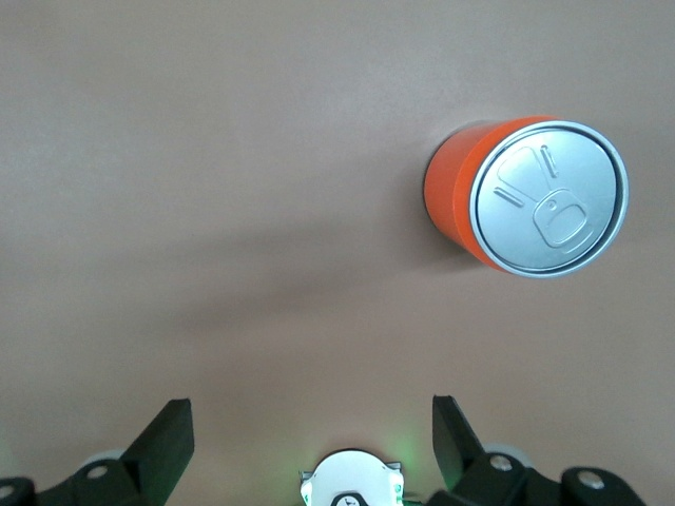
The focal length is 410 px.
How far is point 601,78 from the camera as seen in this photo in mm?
580

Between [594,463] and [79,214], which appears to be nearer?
[79,214]

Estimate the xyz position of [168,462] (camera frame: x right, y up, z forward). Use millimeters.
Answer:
(-56, -67, 131)

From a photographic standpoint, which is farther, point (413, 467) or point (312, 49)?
point (413, 467)

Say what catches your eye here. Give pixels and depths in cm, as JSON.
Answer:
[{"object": "orange can", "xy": [526, 195], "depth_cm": 41.7}]

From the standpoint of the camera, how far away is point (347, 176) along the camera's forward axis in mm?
615

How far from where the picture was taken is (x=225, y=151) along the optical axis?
606 mm

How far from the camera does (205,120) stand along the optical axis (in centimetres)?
59.6

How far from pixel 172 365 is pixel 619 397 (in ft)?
2.544

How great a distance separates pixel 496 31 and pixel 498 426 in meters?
0.640

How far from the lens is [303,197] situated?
623 mm

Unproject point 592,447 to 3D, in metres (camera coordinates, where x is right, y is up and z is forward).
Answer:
(0.455, -0.348, 0.729)

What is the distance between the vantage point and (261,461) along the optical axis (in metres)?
0.739

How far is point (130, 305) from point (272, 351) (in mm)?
245

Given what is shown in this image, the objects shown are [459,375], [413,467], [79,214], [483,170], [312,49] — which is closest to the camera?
[483,170]

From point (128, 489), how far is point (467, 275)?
612mm

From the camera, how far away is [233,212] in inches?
24.74

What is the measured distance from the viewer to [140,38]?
56.9cm
